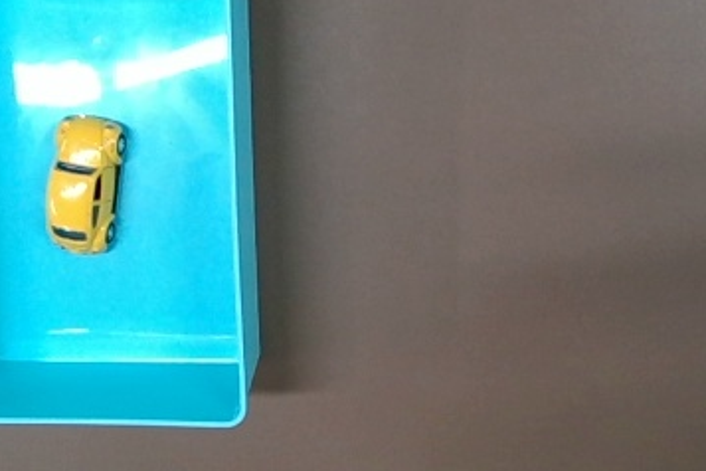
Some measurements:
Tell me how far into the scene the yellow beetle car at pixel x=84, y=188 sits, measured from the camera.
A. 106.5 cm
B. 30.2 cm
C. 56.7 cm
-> C.
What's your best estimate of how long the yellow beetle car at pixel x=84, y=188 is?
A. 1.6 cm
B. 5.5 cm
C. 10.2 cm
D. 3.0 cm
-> C.
